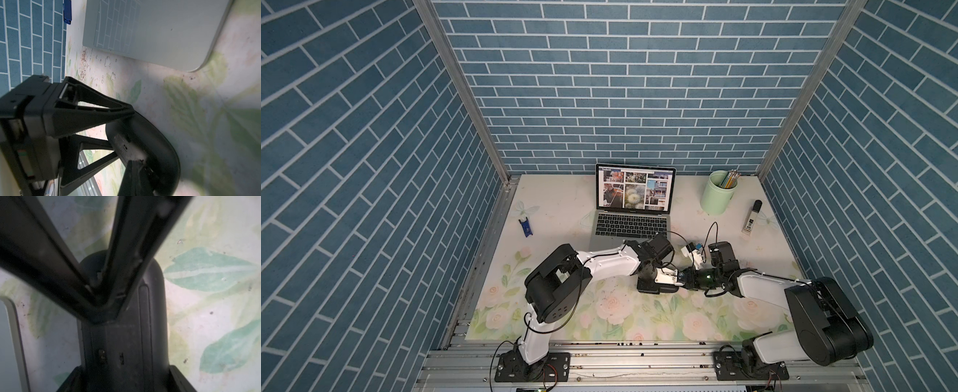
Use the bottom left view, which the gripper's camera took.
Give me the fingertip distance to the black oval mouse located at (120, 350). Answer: around 33 mm
